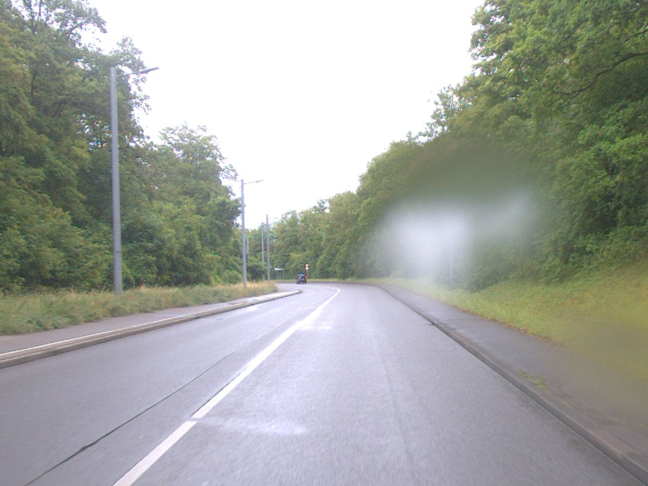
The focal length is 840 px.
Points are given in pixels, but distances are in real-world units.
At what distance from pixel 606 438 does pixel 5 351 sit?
11.6 meters

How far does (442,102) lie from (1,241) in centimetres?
3895

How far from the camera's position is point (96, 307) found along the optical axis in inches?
1014

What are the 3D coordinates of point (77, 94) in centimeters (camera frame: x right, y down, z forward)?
(-1303, -747, 4543)

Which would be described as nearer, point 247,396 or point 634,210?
point 247,396

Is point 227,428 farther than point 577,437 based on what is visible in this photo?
Yes

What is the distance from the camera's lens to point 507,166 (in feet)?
122

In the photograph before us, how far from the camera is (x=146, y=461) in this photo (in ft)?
22.0

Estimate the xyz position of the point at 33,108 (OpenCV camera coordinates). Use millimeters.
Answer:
(-14140, -6242, 42046)

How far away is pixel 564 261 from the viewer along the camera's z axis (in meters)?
27.6

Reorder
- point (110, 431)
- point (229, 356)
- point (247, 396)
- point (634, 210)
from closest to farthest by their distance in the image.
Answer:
point (110, 431) → point (247, 396) → point (229, 356) → point (634, 210)

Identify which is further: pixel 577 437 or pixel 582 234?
pixel 582 234

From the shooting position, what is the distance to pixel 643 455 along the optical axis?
6.28 metres

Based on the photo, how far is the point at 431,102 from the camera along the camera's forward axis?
2519 inches

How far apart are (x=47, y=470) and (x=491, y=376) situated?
6.72 meters

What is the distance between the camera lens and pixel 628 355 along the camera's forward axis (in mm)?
11038

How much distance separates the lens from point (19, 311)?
21.0 m

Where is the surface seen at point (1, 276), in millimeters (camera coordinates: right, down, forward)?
(-11212, 1118, 29904)

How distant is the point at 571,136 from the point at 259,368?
1710 cm

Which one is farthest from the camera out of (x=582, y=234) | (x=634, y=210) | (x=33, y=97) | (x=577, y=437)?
(x=33, y=97)

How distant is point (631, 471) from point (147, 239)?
41.4m

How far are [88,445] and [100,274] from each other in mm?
32975

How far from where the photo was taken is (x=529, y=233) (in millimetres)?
33037
